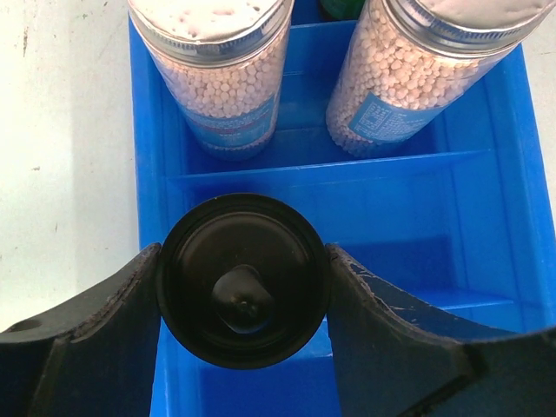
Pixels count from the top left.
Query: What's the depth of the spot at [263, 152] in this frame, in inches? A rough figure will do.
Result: Its depth is about 10 in.
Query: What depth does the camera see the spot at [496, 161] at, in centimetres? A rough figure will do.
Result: Depth: 21 cm.
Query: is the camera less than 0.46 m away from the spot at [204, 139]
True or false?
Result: True.
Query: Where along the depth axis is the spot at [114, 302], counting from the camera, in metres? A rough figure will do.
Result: Estimated at 0.09 m.
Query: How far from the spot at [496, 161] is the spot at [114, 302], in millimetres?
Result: That's roughly 203 mm.
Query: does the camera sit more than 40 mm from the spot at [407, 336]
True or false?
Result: True.
